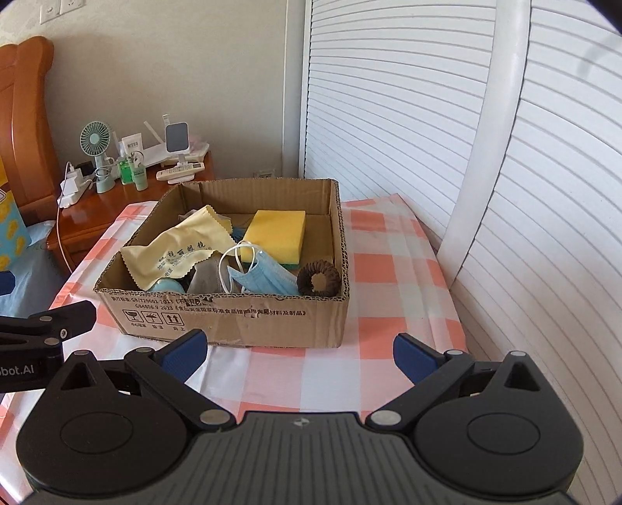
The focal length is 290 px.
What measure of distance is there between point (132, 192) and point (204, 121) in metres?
0.373

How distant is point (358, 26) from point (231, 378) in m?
0.722

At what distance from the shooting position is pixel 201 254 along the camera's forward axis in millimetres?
314

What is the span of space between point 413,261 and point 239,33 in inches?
34.51

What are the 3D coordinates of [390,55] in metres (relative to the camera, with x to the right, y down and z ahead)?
(0.173, -0.408, 0.430)

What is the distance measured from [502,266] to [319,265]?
0.777ft

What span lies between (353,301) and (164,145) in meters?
0.792

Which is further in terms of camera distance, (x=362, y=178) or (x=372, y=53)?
(x=362, y=178)

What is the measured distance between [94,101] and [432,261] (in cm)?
104.8

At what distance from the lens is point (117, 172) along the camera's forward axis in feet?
2.350

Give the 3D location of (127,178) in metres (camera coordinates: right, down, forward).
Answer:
(-0.492, -0.251, 0.690)

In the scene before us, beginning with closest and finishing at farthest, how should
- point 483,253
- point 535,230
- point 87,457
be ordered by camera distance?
point 87,457, point 535,230, point 483,253

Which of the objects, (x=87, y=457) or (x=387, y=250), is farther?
(x=387, y=250)

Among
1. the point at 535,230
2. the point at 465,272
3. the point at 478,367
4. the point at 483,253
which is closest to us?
the point at 478,367

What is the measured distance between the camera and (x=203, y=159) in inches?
31.12

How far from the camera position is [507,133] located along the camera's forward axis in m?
0.244

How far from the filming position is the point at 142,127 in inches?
30.85

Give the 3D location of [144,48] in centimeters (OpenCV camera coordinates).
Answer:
(-49.1, -68.4, 61.2)

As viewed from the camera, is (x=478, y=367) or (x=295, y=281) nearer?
(x=478, y=367)

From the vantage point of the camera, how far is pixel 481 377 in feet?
0.248

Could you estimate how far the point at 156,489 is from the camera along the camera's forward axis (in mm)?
33

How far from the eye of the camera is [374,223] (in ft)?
1.485

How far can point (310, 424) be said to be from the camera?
0.182 ft
